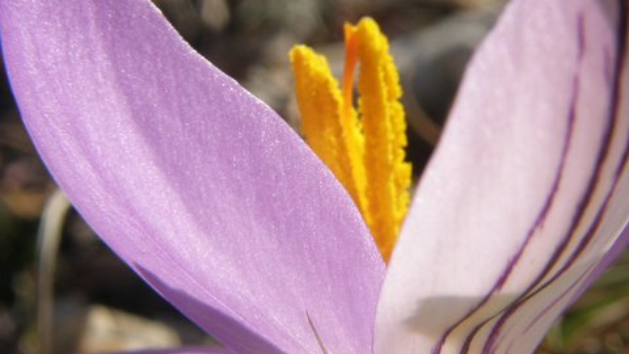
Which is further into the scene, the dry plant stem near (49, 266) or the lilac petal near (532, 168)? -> the dry plant stem
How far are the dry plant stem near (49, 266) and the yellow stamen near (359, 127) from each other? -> 5.5 cm
